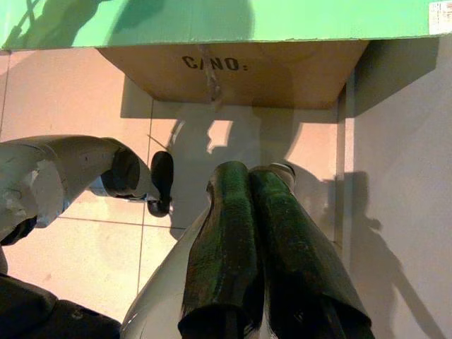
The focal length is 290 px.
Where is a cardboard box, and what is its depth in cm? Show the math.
Location: (240, 75)
Opposite edges: (130, 78), (349, 74)
Apparent size = √((349 - 130)² + (78 - 74)²) = 219 px
Actual size ≈ 41.8 cm
Depth = focal length · actual size / apparent size = 290 · 41.8 / 219 = 55.4 cm
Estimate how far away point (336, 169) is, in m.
0.644
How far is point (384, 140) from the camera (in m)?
0.442
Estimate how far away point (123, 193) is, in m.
0.455
